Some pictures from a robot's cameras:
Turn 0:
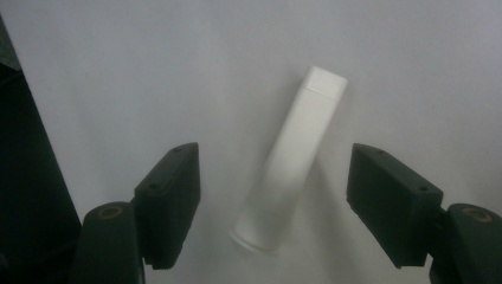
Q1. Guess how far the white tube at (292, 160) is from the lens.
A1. Around 12.1 cm.

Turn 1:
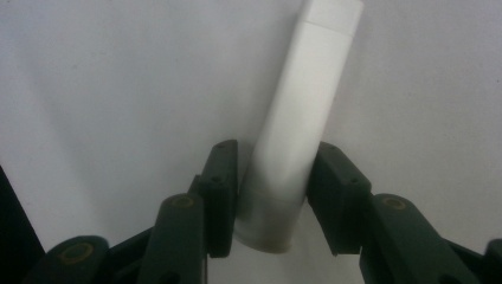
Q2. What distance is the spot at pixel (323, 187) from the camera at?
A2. Around 7.7 cm.

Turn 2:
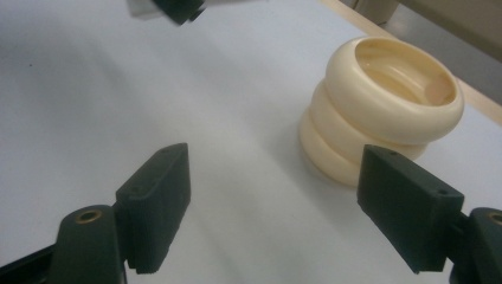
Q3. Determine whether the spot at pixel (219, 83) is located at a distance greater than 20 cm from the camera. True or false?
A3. True.

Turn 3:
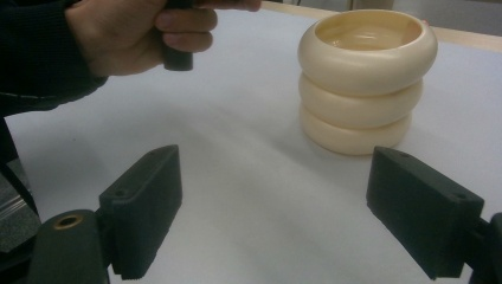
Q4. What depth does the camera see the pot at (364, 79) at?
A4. Around 18.0 cm.

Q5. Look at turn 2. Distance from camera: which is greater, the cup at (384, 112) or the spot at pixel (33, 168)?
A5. The spot at pixel (33, 168).

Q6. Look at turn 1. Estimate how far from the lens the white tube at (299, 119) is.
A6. Around 9.0 cm.

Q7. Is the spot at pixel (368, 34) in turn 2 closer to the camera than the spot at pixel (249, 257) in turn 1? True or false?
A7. False.

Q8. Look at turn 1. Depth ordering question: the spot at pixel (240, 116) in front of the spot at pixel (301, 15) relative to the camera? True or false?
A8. False.

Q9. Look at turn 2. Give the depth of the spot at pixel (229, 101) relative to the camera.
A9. Around 27.9 cm.

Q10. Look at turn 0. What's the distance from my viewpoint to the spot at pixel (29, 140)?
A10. Around 16.8 cm.

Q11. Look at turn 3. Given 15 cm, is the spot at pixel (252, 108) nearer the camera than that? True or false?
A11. False.

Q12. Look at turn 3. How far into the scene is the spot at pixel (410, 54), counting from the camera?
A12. Around 17.0 cm.

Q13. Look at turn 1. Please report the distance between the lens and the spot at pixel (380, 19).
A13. Around 10.6 cm.

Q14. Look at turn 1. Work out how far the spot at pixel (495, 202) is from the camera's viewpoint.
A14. Around 11.4 cm.

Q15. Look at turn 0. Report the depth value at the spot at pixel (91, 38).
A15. Around 15.3 cm.

